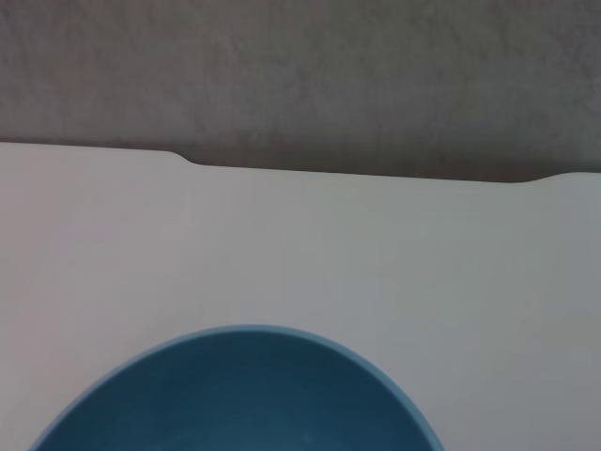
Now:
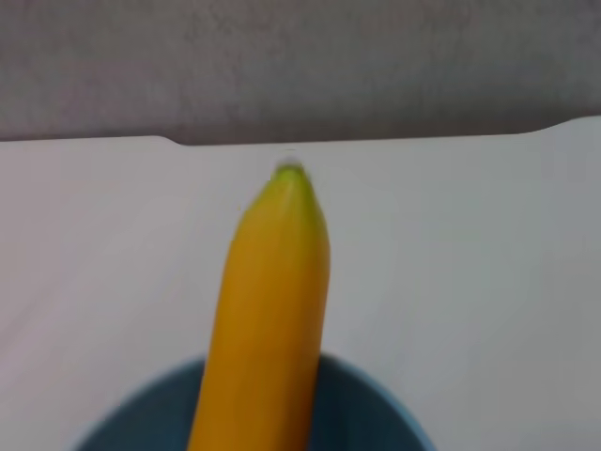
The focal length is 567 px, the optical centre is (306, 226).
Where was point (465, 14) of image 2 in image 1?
[471, 70]
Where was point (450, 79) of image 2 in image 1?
[452, 127]
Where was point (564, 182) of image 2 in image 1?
[551, 237]
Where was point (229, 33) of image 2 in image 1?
[248, 64]
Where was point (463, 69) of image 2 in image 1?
[465, 119]
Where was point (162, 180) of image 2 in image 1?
[173, 198]
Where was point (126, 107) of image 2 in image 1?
[141, 121]
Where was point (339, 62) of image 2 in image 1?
[350, 101]
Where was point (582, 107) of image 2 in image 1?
[573, 164]
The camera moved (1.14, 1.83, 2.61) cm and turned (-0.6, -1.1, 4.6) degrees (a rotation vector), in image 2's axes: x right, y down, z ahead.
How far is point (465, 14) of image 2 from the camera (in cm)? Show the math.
Same point in image 1: (471, 70)
Lens distortion: small
With the camera's turn undone = (471, 70) rotated by (0.6, 1.1, -4.6) degrees = (470, 49)
Shift in y = 49 − 14 = 35 px
Pixels from centre = 49 − 226 = -177 px
Depth = (focal length × move down − pixels from centre × move ahead) / shift = (567 × 1.83 − (-177) × 2.61) / 35 = (1037.61 − (-461.97)) / 35 = 1499.58 / 35 = 42.8 cm
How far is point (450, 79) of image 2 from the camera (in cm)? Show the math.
Same point in image 1: (452, 127)
Lens distortion: small
With the camera's turn undone = (452, 127) rotated by (0.6, 1.1, -4.6) degrees = (455, 108)
Shift in y = 108 − 79 = 29 px
Pixels from centre = 108 − 226 = -118 px
Depth = (focal length × move down − pixels from centre × move ahead) / shift = (567 × 1.83 − (-118) × 2.61) / 29 = (1037.61 − (-307.98)) / 29 = 1345.59 / 29 = 46.4 cm
